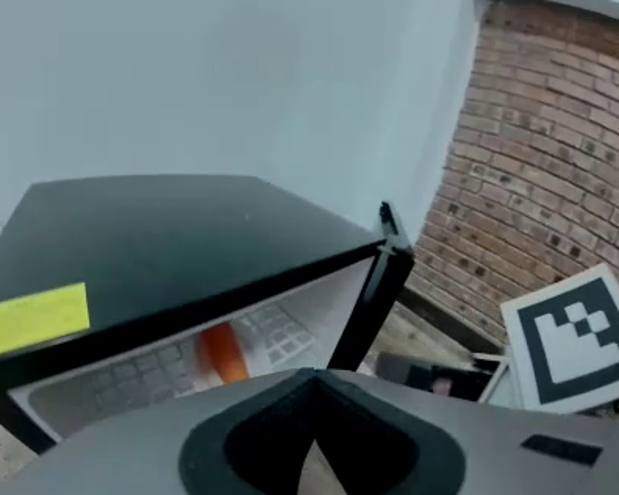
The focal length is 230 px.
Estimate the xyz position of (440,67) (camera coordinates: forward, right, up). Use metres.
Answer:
(0.625, 0.437, 0.613)

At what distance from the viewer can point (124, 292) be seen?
126 mm

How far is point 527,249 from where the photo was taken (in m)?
0.680

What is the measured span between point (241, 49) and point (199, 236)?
1.358ft

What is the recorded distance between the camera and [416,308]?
1.020 metres

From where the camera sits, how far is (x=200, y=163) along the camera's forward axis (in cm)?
43.6

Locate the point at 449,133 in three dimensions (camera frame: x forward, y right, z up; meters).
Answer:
(0.802, 0.551, 0.457)

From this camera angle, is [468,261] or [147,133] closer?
[147,133]

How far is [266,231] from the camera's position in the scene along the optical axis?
0.855ft

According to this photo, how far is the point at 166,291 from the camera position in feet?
0.457

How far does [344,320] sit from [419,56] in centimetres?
91.1

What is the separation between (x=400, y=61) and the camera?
0.692 metres

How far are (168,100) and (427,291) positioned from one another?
1114mm

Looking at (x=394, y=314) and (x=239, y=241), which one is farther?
(x=394, y=314)

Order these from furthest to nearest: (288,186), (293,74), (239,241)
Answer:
1. (288,186)
2. (293,74)
3. (239,241)

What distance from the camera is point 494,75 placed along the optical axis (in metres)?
0.650

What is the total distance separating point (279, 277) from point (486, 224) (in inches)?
36.61
